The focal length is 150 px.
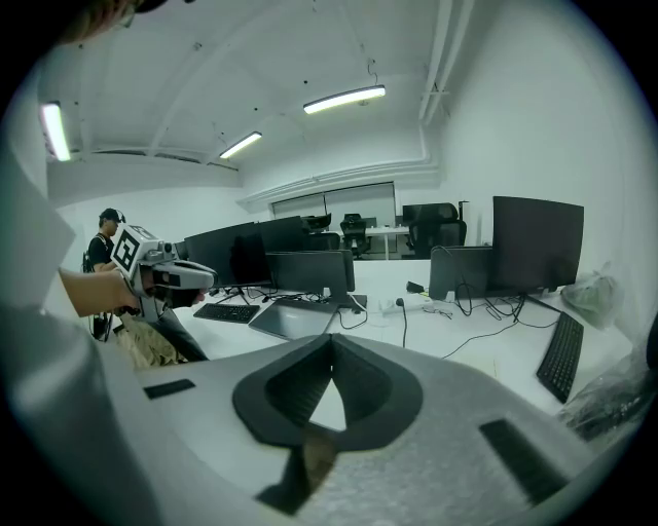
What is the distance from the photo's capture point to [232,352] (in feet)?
1.626

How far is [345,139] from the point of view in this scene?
9.636 ft

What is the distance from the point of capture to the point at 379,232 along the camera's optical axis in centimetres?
296.1

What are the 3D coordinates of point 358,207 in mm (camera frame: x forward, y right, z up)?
(3750, 688, 1292)

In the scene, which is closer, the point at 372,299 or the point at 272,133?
the point at 372,299

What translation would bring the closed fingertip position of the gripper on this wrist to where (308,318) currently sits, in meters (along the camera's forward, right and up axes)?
(0.542, -0.089, -0.212)

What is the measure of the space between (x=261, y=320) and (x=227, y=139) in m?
4.268

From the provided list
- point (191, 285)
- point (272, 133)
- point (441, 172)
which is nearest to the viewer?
point (191, 285)

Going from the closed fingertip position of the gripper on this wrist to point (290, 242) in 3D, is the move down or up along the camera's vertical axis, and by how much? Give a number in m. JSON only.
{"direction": "up", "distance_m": 0.164}

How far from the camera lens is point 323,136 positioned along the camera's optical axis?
10.084 ft

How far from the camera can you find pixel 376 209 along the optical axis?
3.596 meters

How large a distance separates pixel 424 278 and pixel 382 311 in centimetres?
44.6

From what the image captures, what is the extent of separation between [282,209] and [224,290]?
399.8 centimetres

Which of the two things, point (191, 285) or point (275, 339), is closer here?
point (191, 285)

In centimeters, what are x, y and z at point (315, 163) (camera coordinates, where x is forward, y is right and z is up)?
(337.4, -37.8, 227.1)

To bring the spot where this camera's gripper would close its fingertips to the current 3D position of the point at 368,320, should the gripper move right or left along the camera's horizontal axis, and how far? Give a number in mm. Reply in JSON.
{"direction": "right", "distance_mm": 168}

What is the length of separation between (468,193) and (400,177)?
1634mm

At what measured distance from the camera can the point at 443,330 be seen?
0.477 meters

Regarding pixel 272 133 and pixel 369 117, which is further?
pixel 272 133

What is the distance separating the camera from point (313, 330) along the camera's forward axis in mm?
580

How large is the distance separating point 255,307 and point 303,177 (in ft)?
11.915

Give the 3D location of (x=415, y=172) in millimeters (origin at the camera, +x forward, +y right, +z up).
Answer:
(2824, 1816, 1849)

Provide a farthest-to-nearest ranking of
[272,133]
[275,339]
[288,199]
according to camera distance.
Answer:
[288,199]
[272,133]
[275,339]

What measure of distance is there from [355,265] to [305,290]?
54.7 centimetres

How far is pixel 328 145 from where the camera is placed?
3117mm

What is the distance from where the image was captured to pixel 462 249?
1.769 feet

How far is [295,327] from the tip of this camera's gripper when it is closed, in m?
0.569
